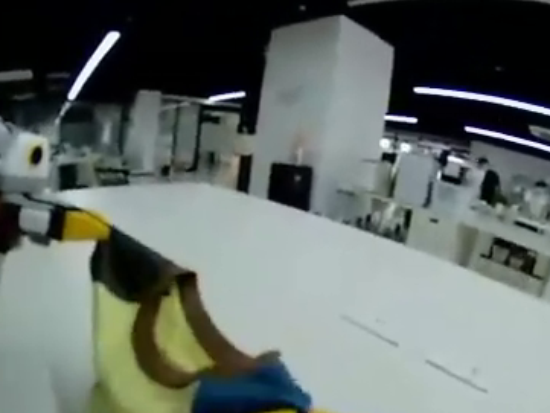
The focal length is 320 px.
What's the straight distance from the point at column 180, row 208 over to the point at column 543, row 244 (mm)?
2628
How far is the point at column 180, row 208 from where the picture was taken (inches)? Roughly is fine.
52
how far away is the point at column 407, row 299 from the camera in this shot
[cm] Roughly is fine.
65
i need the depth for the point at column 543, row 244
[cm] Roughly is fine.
192
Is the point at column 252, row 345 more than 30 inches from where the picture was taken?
No
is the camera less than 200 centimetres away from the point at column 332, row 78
No
